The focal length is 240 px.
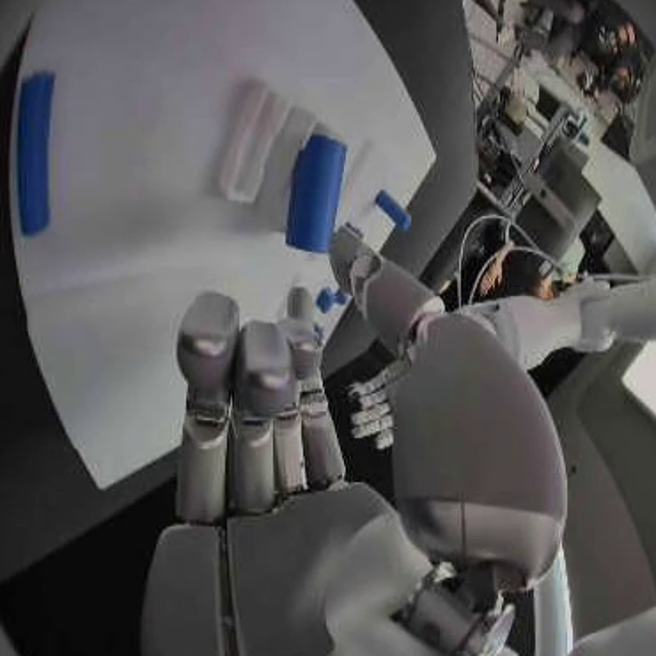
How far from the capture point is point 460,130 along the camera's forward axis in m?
0.273

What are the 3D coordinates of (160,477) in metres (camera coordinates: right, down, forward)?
(-0.254, 0.172, 0.278)

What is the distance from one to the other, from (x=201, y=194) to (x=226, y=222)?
26 mm

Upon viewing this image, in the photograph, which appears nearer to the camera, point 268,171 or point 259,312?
point 268,171

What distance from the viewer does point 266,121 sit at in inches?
4.47

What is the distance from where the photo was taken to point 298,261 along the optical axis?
0.753 ft

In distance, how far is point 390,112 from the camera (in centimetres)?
17.3

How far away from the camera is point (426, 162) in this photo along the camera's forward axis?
0.270 m

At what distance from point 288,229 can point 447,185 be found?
0.371m

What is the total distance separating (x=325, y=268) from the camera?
0.887ft

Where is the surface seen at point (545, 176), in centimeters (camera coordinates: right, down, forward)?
(108.8, -65.5, 80.9)

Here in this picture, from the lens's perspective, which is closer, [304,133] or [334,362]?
[304,133]

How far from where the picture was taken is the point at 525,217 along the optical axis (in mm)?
931

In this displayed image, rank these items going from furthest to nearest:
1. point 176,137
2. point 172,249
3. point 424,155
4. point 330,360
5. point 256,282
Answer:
point 330,360 → point 424,155 → point 256,282 → point 172,249 → point 176,137

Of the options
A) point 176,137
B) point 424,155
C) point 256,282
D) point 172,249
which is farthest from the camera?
point 424,155

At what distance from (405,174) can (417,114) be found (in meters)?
0.068

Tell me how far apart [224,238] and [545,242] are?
1427 mm

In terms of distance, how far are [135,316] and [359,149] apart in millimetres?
196

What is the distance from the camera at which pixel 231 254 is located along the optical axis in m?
0.165

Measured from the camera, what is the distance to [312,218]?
15.2 centimetres

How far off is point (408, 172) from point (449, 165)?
5.49 inches

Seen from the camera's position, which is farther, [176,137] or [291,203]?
[291,203]

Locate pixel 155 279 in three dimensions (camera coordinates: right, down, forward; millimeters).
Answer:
(-109, -26, 127)
